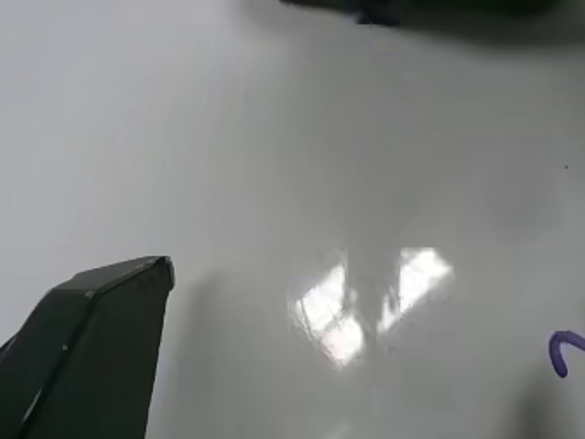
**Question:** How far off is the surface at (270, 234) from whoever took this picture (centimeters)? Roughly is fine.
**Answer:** 13 centimeters

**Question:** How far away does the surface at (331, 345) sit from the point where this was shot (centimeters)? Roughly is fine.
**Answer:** 13 centimeters

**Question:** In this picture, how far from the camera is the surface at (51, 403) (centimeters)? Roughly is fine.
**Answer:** 7 centimeters

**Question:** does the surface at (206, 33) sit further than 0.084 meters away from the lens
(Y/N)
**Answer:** Y

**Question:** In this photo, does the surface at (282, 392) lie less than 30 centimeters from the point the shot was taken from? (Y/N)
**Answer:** Y

